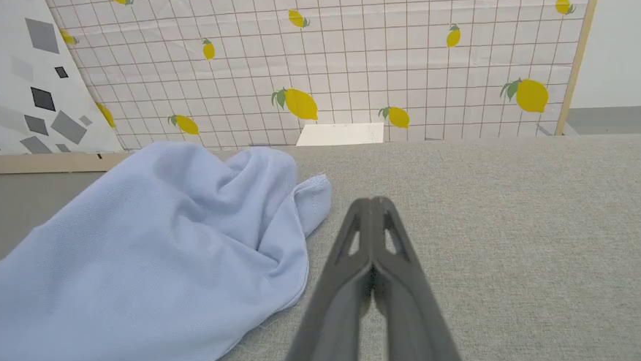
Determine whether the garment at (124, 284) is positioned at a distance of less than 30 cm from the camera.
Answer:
yes
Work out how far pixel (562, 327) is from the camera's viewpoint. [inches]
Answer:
Roughly 8.3 in.
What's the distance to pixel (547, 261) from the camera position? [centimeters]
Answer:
About 25.2 cm.
